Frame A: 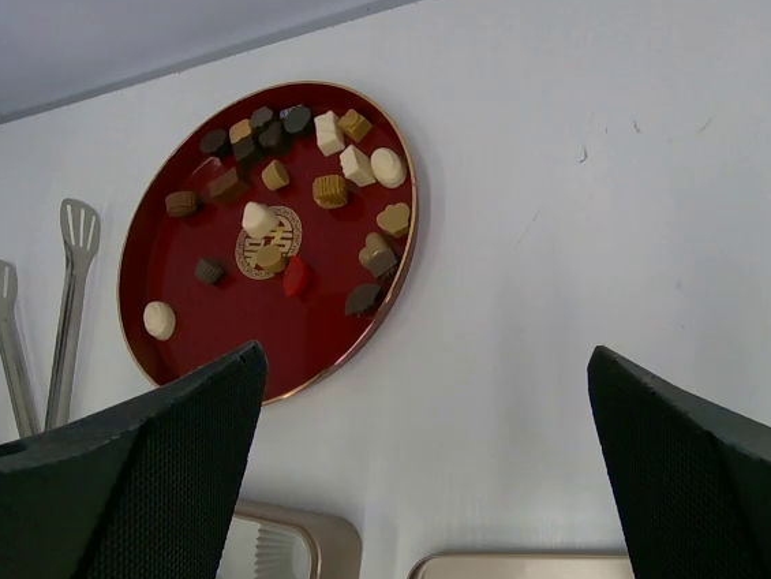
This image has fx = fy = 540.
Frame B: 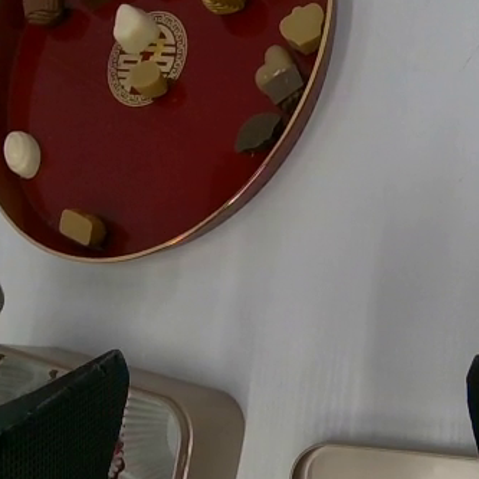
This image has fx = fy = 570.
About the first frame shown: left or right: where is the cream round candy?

left

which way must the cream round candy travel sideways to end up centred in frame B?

right

